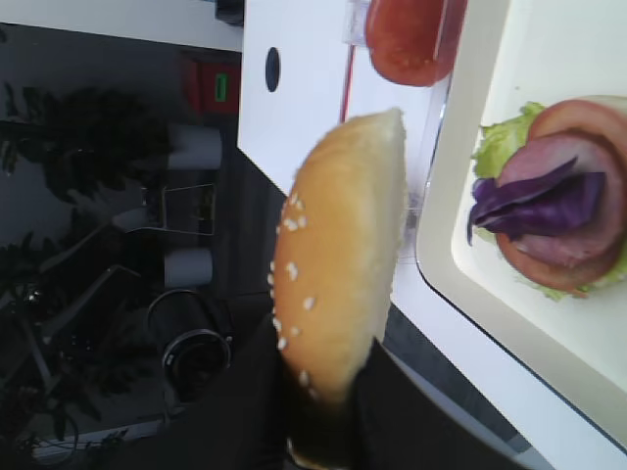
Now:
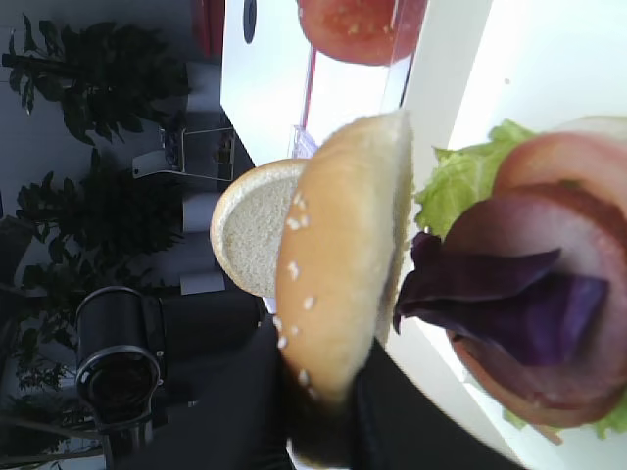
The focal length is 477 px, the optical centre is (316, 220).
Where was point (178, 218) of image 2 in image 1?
[159, 274]
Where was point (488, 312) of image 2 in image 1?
[535, 206]
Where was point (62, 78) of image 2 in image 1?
[44, 141]
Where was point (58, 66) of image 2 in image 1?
[40, 129]
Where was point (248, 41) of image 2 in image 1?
[271, 90]
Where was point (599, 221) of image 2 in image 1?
[594, 142]
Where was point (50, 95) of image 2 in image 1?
[32, 157]
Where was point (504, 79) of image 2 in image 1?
[514, 87]
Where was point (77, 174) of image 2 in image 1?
[57, 234]
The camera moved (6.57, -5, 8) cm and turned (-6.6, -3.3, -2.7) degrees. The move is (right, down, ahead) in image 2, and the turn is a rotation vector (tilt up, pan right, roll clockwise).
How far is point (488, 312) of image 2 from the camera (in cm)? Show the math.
Same point in image 1: (535, 206)
Lens distortion: small
Without the rotation = (535, 206) rotated by (6.6, 3.3, 2.7) degrees = (573, 161)
Disparity in y = 161 - 312 = -151 px
Pixels from centre = 161 - 220 = -59 px
Depth = (focal length * move down - pixels from centre * move ahead) / disparity = (477 * (-5) - (-59) * 8) / (-151) = (-2385 - (-472)) / (-151) = -1913 / (-151) = 12.7 cm
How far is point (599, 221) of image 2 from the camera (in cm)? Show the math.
Same point in image 1: (594, 142)
Lens distortion: small
Without the rotation = (594, 142) rotated by (6.6, 3.3, 2.7) degrees = (645, 95)
Disparity in y = 95 - 221 = -126 px
Pixels from centre = 95 - 220 = -125 px
Depth = (focal length * move down - pixels from centre * move ahead) / disparity = (477 * (-5) - (-125) * 8) / (-126) = (-2385 - (-1000)) / (-126) = -1385 / (-126) = 11.0 cm
